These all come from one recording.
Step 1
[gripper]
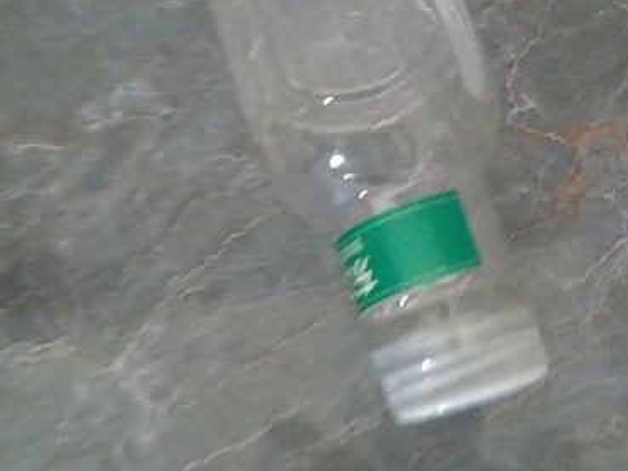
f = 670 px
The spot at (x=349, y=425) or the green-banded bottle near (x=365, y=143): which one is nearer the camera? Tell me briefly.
It looks like the green-banded bottle near (x=365, y=143) is nearer.
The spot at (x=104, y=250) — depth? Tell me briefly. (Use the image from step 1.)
Roughly 8 inches from the viewpoint.
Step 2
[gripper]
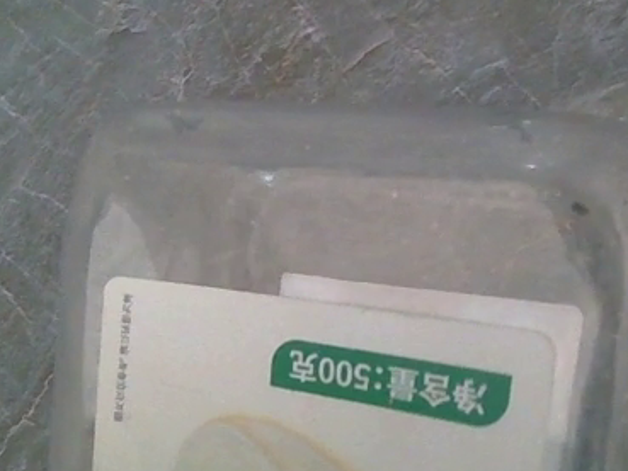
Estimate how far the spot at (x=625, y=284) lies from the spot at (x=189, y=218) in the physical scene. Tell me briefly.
It's about 4 inches.
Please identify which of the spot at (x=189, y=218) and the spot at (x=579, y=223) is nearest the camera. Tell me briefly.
Going with the spot at (x=579, y=223).
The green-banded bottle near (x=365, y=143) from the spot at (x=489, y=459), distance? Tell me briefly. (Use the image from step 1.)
4 inches
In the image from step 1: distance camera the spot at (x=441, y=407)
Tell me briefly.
6 inches, roughly.
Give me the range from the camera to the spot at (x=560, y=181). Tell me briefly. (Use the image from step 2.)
That's 5 inches.
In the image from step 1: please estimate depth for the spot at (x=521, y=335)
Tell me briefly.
About 6 inches from the camera.
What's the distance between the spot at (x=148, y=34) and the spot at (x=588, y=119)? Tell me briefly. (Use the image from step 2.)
4 inches
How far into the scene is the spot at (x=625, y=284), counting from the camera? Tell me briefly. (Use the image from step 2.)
About 5 inches from the camera.
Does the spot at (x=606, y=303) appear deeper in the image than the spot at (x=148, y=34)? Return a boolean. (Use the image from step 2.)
false
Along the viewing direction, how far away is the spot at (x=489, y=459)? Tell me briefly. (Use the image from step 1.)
Somewhere near 7 inches.
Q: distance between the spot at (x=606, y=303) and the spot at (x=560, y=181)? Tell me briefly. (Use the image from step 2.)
About 1 inch.
